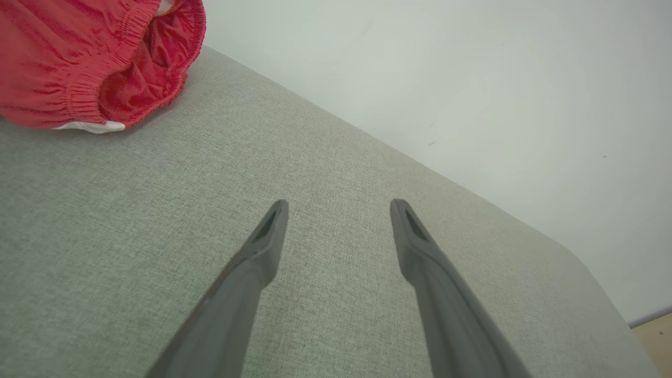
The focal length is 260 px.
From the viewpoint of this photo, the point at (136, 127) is 8.5 inches away.
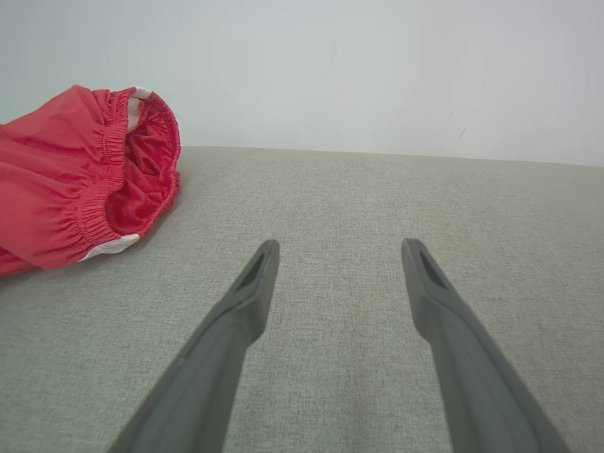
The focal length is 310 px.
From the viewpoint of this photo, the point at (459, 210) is 11.8 inches away.
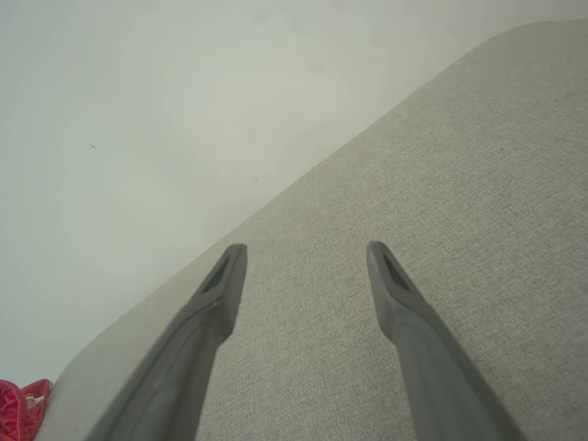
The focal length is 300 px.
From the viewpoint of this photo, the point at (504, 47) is 13.7 inches away.
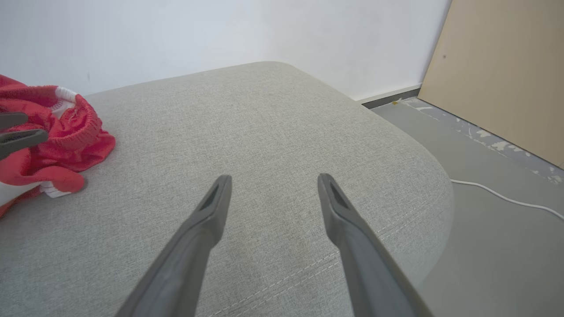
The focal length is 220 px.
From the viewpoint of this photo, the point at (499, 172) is 25.4 inches away.
